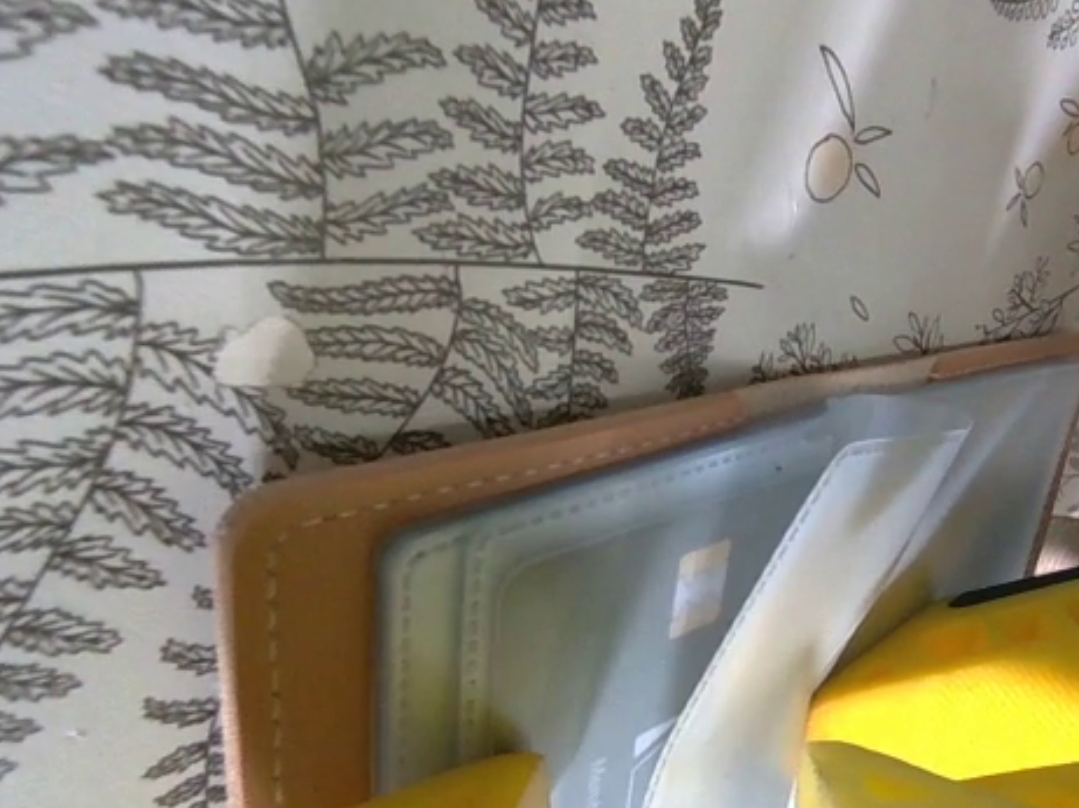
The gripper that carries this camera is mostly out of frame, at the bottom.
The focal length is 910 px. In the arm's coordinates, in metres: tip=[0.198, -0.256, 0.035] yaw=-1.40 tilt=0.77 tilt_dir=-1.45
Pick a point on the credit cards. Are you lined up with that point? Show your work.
Credit cards: at (685, 598)
Where the gripper would land if it went straight down: (580, 717)
Gap right in the image: about 0.017 m
Gap up in the image: about 0.008 m
Image right, in the arm's axes = (cos(yaw), sin(yaw)) = (cos(-1.40), sin(-1.40)) = (0.170, -0.985)
Image up, in the arm's axes = (-sin(yaw), cos(yaw)) = (0.985, 0.170)
Move = gap right * image right + gap up * image up = 0.017 * (0.170, -0.985) + 0.008 * (0.985, 0.170) = (0.011, -0.015) m
Target = tip + move = (0.198, -0.256) + (0.011, -0.015) = (0.209, -0.271) m
Distance to move = sqrt(0.011^2 + (-0.015)^2) = 0.019 m
Lined up (within 0.02 m)? 0.019 < 0.02, so yes
